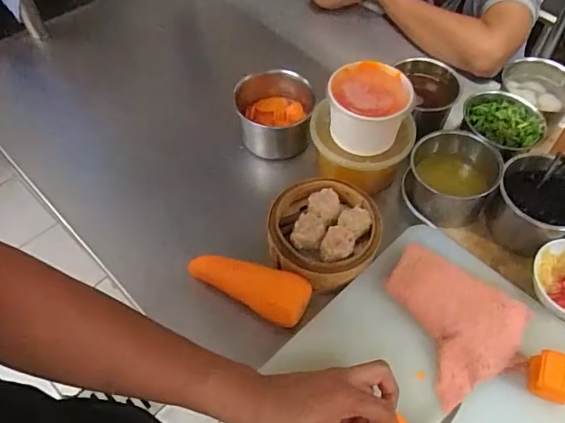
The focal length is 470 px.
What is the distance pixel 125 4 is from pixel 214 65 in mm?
253

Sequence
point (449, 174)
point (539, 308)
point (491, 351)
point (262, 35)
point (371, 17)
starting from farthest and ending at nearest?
point (262, 35) → point (371, 17) → point (449, 174) → point (539, 308) → point (491, 351)

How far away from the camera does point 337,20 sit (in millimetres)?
952

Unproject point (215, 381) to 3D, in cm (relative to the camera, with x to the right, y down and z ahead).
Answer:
(-5.8, 14.9, 41.9)

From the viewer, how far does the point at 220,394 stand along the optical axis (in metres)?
0.414

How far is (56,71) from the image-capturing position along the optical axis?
897 millimetres

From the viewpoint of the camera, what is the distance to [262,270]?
58.0 centimetres

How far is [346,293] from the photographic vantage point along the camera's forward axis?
55.8 centimetres

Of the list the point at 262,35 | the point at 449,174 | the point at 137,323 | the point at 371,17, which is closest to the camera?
the point at 137,323

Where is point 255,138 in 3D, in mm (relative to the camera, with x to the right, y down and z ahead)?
(-37, -108, 694)

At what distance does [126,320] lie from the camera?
41.9cm

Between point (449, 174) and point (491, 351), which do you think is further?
point (449, 174)

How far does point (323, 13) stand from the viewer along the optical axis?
95.6cm

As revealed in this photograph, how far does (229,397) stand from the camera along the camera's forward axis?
0.414 m

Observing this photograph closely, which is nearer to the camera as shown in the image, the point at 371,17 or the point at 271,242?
the point at 271,242

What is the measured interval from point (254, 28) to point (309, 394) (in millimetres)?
862

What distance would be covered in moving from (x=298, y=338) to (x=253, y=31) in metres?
0.760

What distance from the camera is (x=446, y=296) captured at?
0.540m

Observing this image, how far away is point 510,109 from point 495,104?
24 millimetres

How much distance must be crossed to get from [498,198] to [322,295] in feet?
0.903

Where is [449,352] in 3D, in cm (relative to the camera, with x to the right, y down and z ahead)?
(18.8, 15.9, 51.0)

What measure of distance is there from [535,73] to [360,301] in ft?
1.647

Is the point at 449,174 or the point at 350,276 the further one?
the point at 449,174
